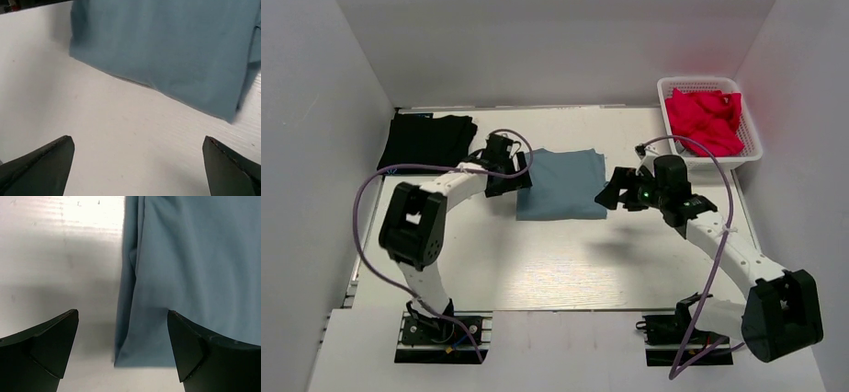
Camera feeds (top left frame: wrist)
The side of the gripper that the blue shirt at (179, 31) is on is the right.
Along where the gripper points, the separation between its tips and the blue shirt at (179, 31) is 7 inches.
